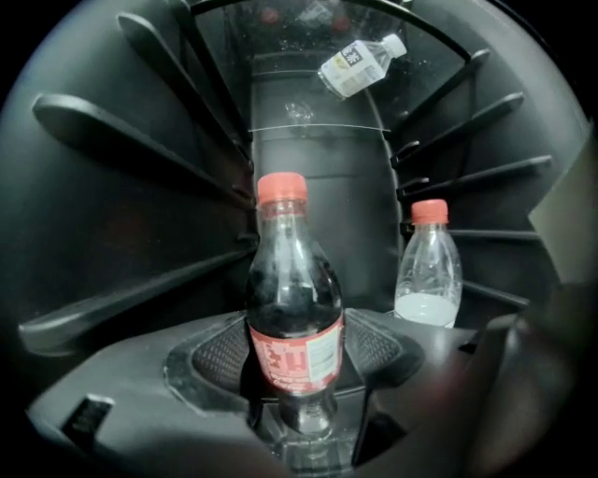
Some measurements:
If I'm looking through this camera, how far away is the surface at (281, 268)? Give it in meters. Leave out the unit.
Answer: 0.086
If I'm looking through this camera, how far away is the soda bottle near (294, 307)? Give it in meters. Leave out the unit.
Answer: 0.079
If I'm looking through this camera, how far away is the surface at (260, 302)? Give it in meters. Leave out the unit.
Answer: 0.087
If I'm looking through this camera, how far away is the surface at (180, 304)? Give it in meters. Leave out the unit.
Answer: 0.066
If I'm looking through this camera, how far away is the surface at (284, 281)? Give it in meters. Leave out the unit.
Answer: 0.084
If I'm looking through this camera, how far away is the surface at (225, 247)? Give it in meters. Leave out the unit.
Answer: 0.141
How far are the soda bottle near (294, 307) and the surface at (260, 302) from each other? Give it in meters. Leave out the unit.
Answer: 0.024
